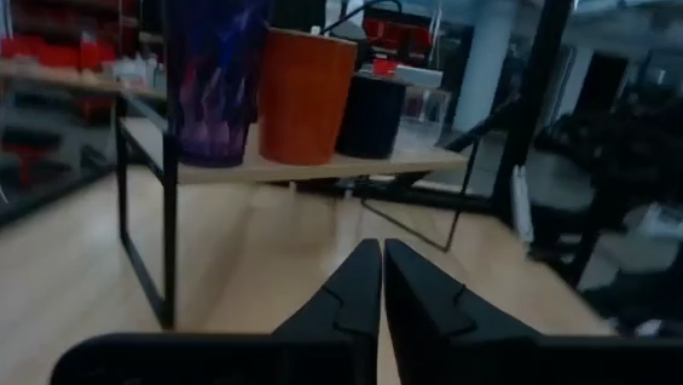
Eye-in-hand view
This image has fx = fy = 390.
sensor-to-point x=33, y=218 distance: 494mm.
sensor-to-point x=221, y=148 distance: 327mm.
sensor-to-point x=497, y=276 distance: 537mm.
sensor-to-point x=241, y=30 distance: 298mm.
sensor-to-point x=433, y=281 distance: 77mm.
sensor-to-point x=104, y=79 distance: 2127mm.
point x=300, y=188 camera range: 760mm.
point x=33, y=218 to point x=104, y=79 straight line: 1969mm.
